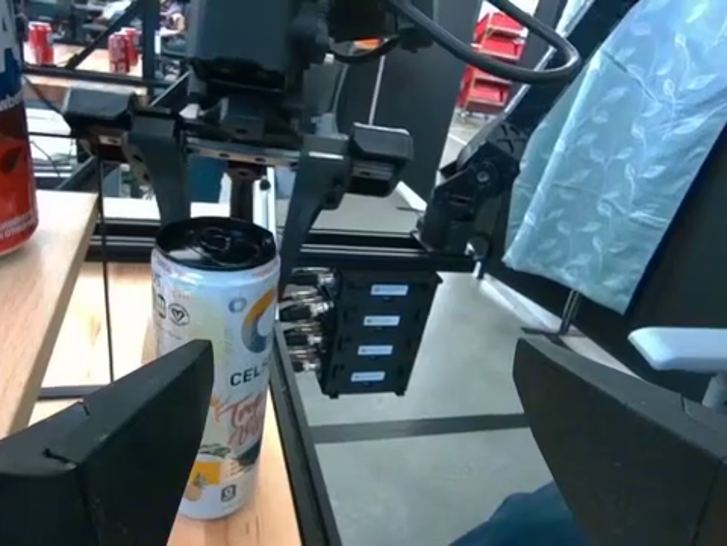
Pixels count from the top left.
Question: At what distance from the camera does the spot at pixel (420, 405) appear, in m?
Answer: 1.691 m.

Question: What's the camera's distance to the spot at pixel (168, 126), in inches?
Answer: 9.7 in.

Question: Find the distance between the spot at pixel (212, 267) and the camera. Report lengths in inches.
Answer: 7.7 in.

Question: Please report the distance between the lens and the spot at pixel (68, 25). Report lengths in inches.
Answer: 65.4 in.

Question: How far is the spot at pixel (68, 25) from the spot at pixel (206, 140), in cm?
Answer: 188.1 cm.

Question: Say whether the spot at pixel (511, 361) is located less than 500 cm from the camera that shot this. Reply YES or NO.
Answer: YES.

